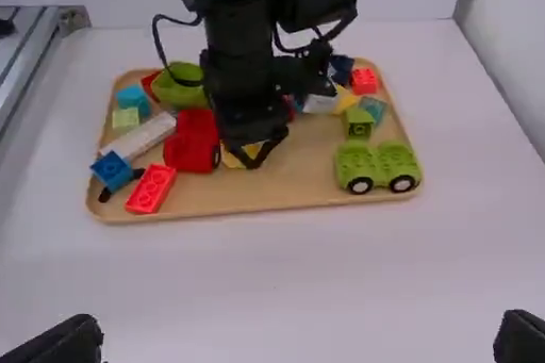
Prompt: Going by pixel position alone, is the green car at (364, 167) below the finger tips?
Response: Nope

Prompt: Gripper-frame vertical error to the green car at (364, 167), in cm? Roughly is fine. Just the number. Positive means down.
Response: 12

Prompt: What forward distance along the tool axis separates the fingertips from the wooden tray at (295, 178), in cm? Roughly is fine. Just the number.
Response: 37

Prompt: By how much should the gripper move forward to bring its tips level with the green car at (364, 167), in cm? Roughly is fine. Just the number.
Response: 36

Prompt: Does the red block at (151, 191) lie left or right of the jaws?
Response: left

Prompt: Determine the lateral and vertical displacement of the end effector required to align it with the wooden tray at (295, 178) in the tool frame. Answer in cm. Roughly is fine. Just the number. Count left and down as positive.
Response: [1, 14]

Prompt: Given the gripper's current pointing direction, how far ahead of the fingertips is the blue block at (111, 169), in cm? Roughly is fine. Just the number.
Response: 35

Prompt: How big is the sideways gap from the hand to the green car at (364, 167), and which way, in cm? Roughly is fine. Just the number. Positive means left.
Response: -7

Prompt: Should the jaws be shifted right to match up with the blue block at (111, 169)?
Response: Nope

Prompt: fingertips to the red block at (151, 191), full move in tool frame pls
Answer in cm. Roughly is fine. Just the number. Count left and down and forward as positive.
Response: [16, 13, 33]

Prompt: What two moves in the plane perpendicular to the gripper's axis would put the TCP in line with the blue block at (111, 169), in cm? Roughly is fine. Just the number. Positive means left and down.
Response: [21, 11]

